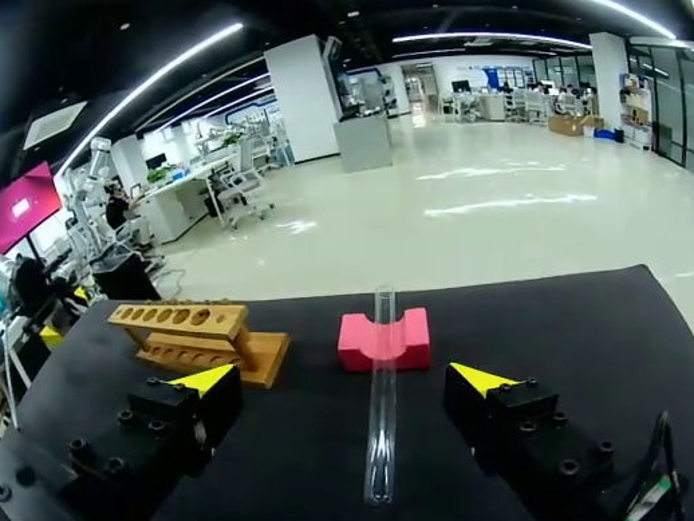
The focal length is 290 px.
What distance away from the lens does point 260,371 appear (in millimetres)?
259

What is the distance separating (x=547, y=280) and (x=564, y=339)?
0.312ft

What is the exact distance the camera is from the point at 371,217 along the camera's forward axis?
8.173ft

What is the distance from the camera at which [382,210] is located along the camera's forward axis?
2.566 m

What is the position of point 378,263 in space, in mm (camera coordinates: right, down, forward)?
(209, 17, 1886)

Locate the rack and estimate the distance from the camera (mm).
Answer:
(194, 332), 224 mm

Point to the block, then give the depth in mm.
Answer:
(385, 340), 256 mm

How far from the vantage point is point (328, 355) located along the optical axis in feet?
0.911

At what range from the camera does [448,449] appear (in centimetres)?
16.7

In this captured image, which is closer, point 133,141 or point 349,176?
point 349,176

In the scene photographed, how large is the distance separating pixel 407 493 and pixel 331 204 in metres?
2.948

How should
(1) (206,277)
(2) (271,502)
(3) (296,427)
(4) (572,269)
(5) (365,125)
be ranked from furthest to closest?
(5) (365,125) → (1) (206,277) → (4) (572,269) → (3) (296,427) → (2) (271,502)

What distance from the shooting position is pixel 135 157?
16.073 ft

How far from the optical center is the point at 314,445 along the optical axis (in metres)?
0.194

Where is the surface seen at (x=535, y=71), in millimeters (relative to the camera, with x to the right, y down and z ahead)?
(4306, -4434, 4349)

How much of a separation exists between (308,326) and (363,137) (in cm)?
365.4

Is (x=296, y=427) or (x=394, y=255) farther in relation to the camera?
(x=394, y=255)

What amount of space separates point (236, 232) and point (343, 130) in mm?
1927

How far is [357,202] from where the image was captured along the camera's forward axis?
2864 millimetres

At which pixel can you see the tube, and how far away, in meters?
(379, 399), 0.219 meters
